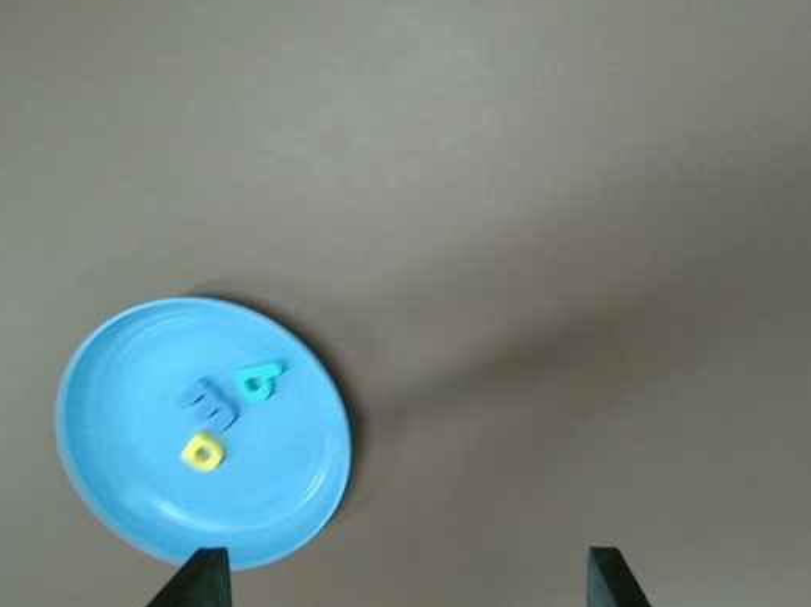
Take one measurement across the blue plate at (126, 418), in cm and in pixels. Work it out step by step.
Actual span ~ 19.5 cm
Opposite edges: (57, 419), (349, 443)
Span in pixels = sqrt((349 - 57)**2 + (443 - 419)**2) = 293 px
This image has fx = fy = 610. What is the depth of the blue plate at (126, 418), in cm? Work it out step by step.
Depth = focal length * actual span / span in pixels = 610 * 19.5 / 293 = 40.6 cm
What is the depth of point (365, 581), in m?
0.454
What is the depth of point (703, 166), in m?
0.375
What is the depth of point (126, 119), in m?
0.376
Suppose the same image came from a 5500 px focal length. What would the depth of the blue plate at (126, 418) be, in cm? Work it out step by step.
Depth = focal length * actual span / span in pixels = 5500 * 19.5 / 293 = 366.0 cm
